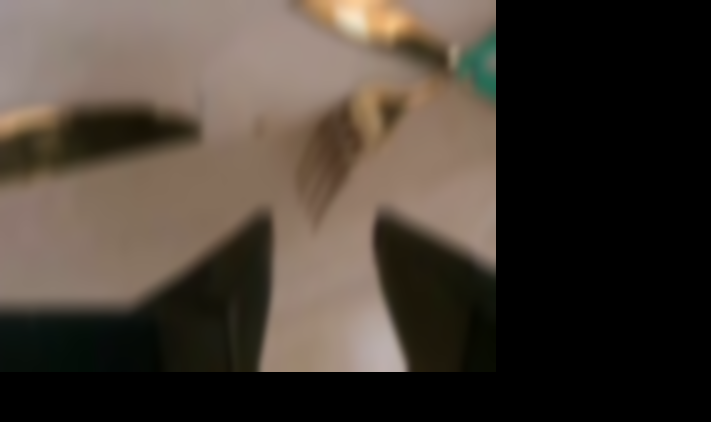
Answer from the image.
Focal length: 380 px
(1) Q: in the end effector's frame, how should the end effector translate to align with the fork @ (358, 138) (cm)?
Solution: right by 2cm, then up by 1cm
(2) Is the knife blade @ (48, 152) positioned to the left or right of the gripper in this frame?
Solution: left
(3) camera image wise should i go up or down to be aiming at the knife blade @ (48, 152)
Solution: up
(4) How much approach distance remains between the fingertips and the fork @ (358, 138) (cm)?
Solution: 5cm
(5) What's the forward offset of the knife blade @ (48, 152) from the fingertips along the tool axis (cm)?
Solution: 1cm
